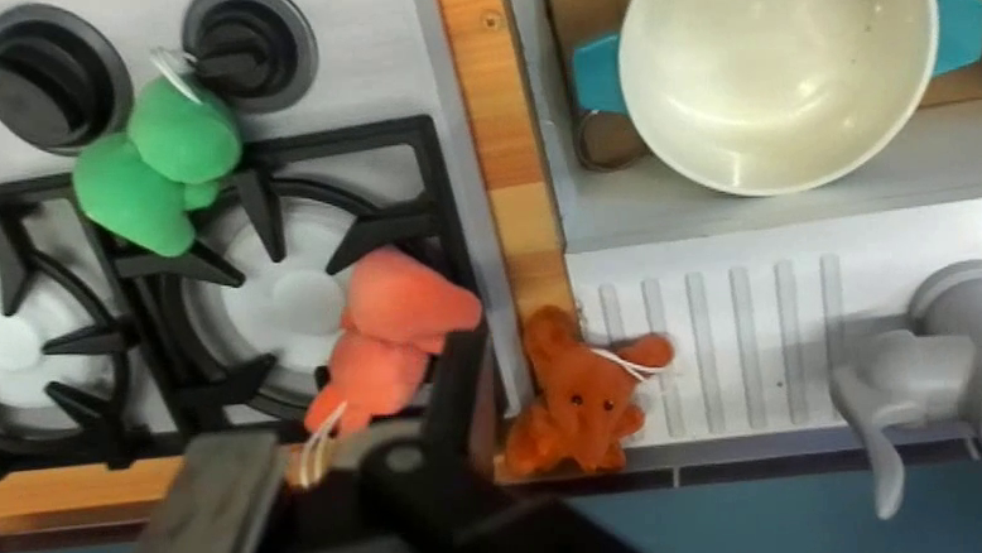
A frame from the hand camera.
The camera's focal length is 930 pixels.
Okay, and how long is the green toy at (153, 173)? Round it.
6 centimeters
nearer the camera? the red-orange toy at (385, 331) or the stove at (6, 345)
the red-orange toy
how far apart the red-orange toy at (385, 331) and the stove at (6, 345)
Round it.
18 centimeters
